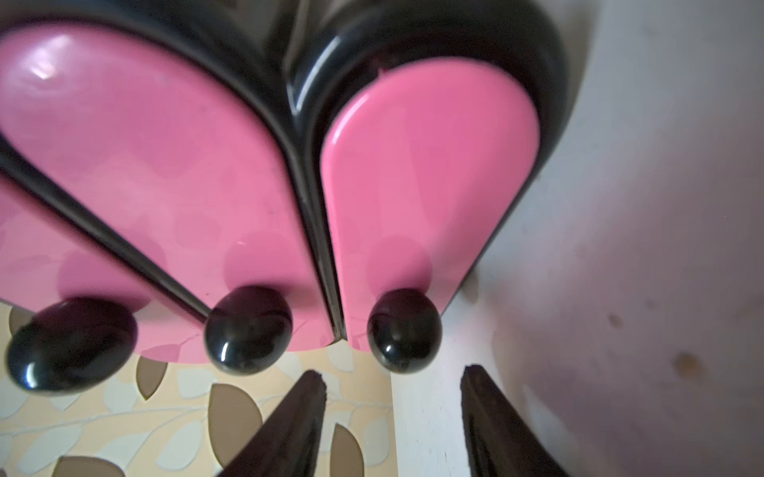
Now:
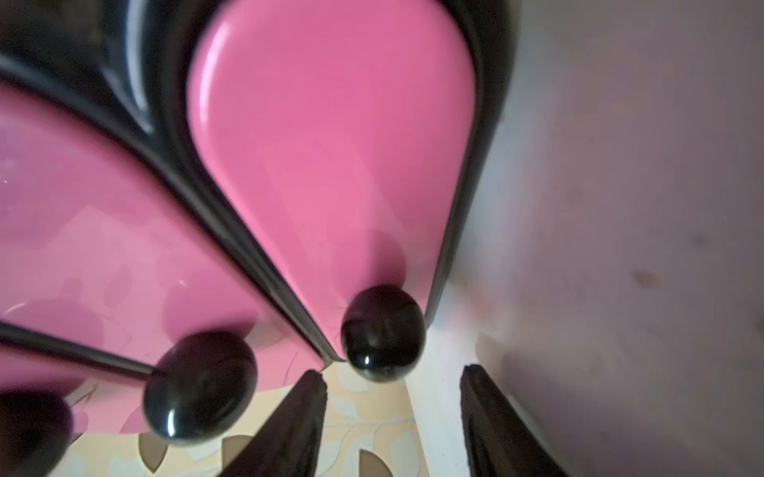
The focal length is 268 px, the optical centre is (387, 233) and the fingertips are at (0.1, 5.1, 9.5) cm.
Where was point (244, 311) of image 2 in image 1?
[295, 275]
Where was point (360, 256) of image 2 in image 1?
[398, 262]
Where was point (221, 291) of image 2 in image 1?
[284, 255]
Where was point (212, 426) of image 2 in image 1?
[250, 364]
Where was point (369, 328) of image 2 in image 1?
[395, 324]
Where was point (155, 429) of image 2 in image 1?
[210, 354]
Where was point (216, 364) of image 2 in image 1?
[263, 315]
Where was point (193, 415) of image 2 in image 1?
[241, 350]
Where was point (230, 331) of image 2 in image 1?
[276, 289]
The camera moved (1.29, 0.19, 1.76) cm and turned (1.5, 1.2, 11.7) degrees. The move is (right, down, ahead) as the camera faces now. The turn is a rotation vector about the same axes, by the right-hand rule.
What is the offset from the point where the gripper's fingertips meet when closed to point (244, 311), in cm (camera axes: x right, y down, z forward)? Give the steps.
Same point in image 1: (295, 275)
Lens distortion: small
With the camera's turn undone = (295, 275) rotated by (-1.5, -1.2, -11.7) degrees = (300, 301)
Disparity in x = 300 - 244 = 56 px
Pixels from centre = 300 - 387 = -87 px
Depth = (focal length * move right - pixels from centre * move ahead) / disparity = (268 * 1.29 - (-87) * 1.76) / 56 = (345.72 - (-153.12)) / 56 = 498.84 / 56 = 8.9 cm
Right of the camera ≈ -4.8 cm
Down from the camera ≈ 2.4 cm
From the fingertips = (right, down, depth) - fingertips = (-4.8, 2.4, 8.9) - (0.1, 5.1, 9.5) = (-4.9, -2.7, -0.6) cm
Between the fingers? no
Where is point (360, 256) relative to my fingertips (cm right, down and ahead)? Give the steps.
Same point in image 1: (398, 262)
Lens distortion: small
With the camera's turn undone = (398, 262) rotated by (-1.5, -1.2, -11.7) degrees = (399, 267)
Disparity in x = 399 - 360 = 39 px
Pixels from centre = 399 - 387 = 12 px
Depth = (focal length * move right - pixels from centre * move ahead) / disparity = (268 * 1.29 - 12 * 1.76) / 39 = (345.72 - 21.12) / 39 = 324.6 / 39 = 8.3 cm
Right of the camera = (x - centre x) * depth / focal length = (360 - 387) * 8.3 / 268 = -0.8 cm
Down from the camera = (y - centre y) * depth / focal length = (256 - 233) * 8.3 / 268 = 0.7 cm
From the fingertips = (right, down, depth) - fingertips = (-0.8, 0.7, 8.3) - (0.1, 5.1, 9.5) = (-0.9, -4.4, -1.2) cm
Between the fingers? no
